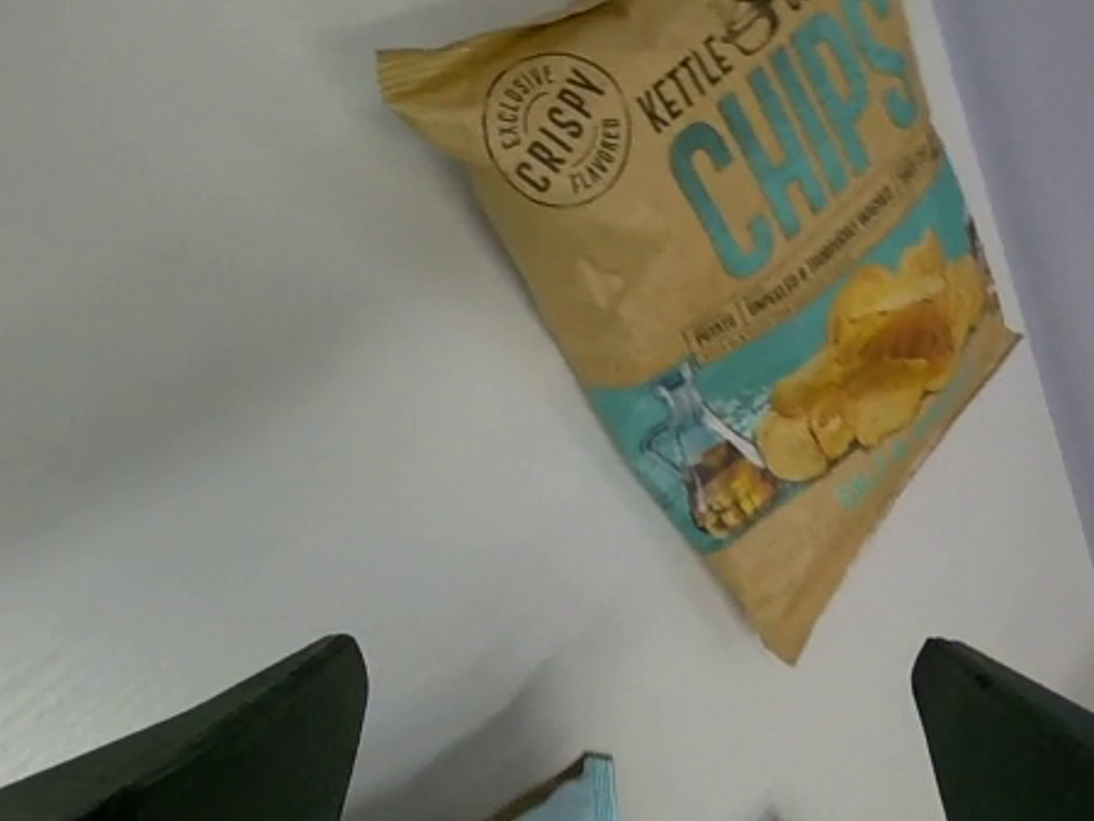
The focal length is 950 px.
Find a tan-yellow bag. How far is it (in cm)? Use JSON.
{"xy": [698, 149], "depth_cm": 30.1}
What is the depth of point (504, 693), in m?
0.352
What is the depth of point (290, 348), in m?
0.293
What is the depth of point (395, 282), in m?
0.313
